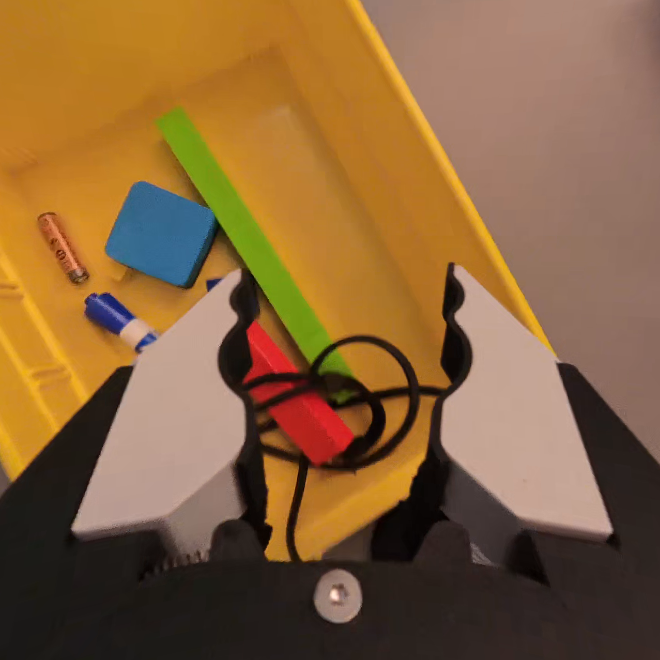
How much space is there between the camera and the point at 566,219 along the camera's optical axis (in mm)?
284

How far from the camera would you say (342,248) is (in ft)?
0.900

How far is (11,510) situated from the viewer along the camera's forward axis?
68mm

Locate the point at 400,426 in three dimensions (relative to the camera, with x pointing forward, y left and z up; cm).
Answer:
(26.9, -4.7, -6.0)

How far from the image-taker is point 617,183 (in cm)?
28.5

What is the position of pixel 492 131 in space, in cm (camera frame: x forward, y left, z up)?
(27.9, -11.7, 14.2)

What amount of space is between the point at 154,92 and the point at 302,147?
9.5 centimetres

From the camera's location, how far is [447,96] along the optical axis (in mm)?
277

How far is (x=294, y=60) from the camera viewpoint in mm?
249

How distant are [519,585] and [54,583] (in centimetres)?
6.0

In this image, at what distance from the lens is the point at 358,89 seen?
0.651 feet

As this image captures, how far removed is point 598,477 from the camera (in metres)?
0.067

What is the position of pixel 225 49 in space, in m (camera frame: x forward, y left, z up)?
(0.249, 0.063, 0.174)

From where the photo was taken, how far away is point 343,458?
0.859 feet
